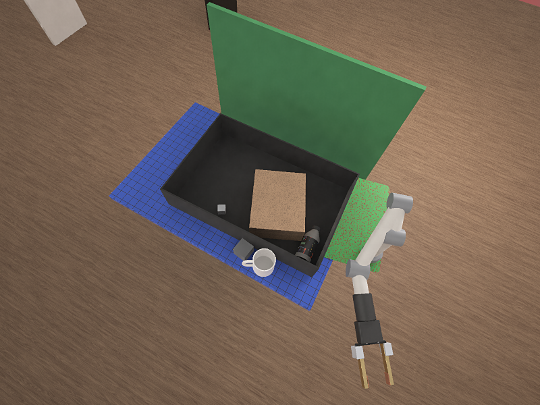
### How far does the block at (243, 250) lie from the point of view of this shot? No need to be exact. Write numbers in words.
One thousand one millimetres

### please estimate depth for point (369, 335)
No need to be exact. Write numbers in words.
Eight hundred thirteen millimetres

### The bottle at (309, 244) to the mug at (262, 262), how far? No need to be exact. Write numbers in words.
One hundred seventy-eight millimetres

